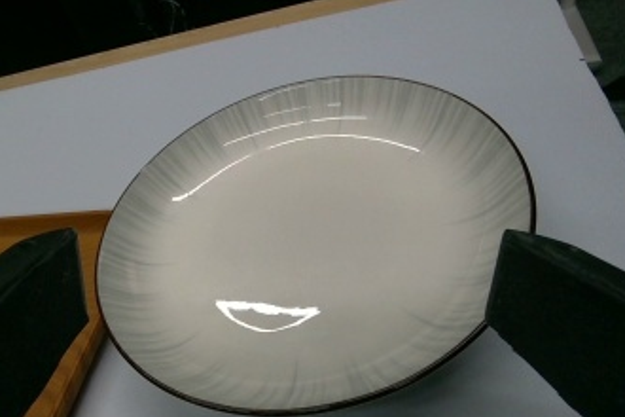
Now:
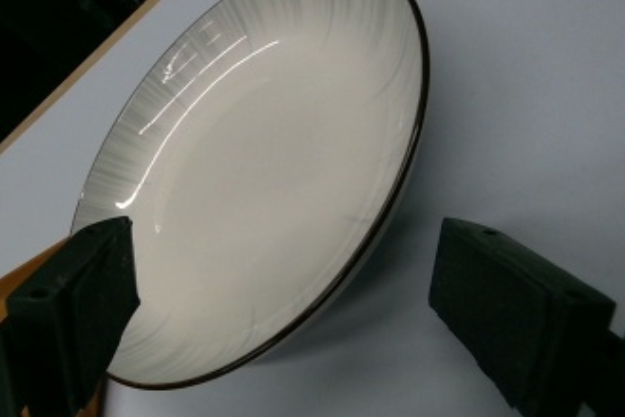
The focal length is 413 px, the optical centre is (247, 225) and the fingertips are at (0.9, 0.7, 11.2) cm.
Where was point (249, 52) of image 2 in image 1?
[336, 131]
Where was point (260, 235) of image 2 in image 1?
[308, 292]
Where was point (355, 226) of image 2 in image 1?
[427, 329]
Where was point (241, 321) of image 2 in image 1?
[282, 369]
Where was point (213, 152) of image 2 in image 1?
[272, 198]
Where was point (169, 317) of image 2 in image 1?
[195, 333]
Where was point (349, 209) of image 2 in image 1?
[421, 311]
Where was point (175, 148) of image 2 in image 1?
[235, 177]
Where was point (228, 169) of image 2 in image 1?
[284, 219]
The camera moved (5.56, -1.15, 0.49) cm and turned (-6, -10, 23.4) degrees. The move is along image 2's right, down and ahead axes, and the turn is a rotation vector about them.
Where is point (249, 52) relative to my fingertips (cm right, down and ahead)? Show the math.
Same point in image 1: (336, 131)
Lens distortion: small
With the camera's turn undone = (336, 131) rotated by (6, 10, -23.4) degrees = (359, 34)
Parallax in x = 359 - 249 = 110 px
Pixels from centre = 359 - 247 = 112 px
Depth = (focal length × move right - pixels from centre × move ahead) / parallax = (413 × 5.56 - 112 × 0.49) / 110 = (2296.28 - 54.88) / 110 = 2241.4 / 110 = 20.4 cm
Right of the camera = (x - centre x) × depth / focal length = (249 - 247) × 20.4 / 413 = 0.1 cm
Down from the camera = (y - centre y) × depth / focal length = (52 - 225) × 20.4 / 413 = -8.5 cm
Offset = (right, down, depth) - fingertips = (0.1, -8.5, 20.4) - (0.9, 0.7, 11.2) = (-0.8, -9.2, 9.2) cm
Between the fingers? no
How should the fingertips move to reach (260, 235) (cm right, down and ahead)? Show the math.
Same point in image 1: (308, 292)
Lens distortion: small
With the camera's turn undone = (308, 292) rotated by (6, 10, -23.4) degrees = (396, 206)
Parallax in x = 396 - 260 = 136 px
Pixels from centre = 396 - 247 = 149 px
Depth = (focal length × move right - pixels from centre × move ahead) / parallax = (413 × 5.56 - 149 × 0.49) / 136 = (2296.28 - 73.01) / 136 = 2223.27 / 136 = 16.3 cm
Right of the camera = (x - centre x) × depth / focal length = (260 - 247) × 16.3 / 413 = 0.5 cm
Down from the camera = (y - centre y) × depth / focal length = (235 - 225) × 16.3 / 413 = 0.4 cm
Offset = (right, down, depth) - fingertips = (0.5, 0.4, 16.3) - (0.9, 0.7, 11.2) = (-0.4, -0.3, 5.1) cm
Between the fingers? no
